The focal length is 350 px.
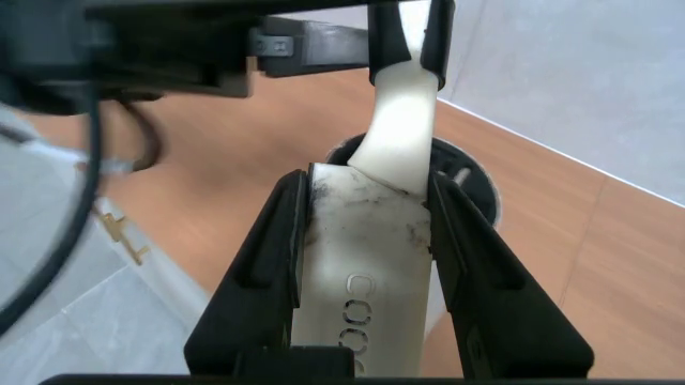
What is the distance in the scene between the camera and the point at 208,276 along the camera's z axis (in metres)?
0.425

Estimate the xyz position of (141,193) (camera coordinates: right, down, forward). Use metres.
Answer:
(-0.296, 0.002, 0.518)

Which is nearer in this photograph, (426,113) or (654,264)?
(426,113)

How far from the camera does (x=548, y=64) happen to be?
22.25 inches

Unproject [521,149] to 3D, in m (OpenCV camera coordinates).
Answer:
(0.326, -0.077, 0.635)

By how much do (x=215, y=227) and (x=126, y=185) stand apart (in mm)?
172

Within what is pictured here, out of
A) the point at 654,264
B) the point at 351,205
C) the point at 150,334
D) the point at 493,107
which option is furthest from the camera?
the point at 150,334

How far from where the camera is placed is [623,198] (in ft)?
1.815

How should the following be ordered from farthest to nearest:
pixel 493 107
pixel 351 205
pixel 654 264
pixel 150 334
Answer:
pixel 150 334 → pixel 493 107 → pixel 654 264 → pixel 351 205

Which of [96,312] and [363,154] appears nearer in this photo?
[363,154]

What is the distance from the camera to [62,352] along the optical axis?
1.116 m

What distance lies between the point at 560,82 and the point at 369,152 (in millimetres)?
582

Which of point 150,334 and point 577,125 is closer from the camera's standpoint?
point 577,125

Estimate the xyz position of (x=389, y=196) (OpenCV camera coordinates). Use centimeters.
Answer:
(1.7, 0.2, 12.6)

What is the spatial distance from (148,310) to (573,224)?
50.89 inches

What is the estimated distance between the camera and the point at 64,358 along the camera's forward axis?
3.621ft

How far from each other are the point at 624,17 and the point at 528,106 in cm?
17.7

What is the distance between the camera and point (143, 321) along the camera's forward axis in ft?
3.916

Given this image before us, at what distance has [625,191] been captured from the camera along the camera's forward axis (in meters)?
0.564

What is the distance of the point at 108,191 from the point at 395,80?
1.737 feet

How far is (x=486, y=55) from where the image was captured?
62.0cm

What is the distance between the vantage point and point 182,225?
0.480 m

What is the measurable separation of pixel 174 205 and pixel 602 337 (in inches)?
22.07
